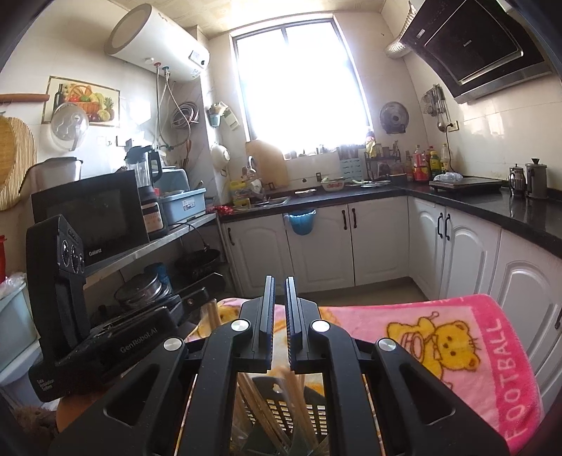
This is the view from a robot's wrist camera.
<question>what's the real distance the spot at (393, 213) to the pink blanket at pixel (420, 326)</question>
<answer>The estimated distance from the pink blanket at pixel (420, 326) to the spot at (393, 213) is 102 centimetres.</answer>
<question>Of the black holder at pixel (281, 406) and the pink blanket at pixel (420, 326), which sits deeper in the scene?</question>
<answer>Out of the black holder at pixel (281, 406) and the pink blanket at pixel (420, 326), the one further from the camera is the pink blanket.</answer>
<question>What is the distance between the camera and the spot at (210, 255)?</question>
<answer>From the viewpoint of this photo, the spot at (210, 255) is 135 centimetres away.</answer>
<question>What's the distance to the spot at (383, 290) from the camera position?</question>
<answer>The estimated depth of the spot at (383, 290) from the camera is 134 centimetres.</answer>
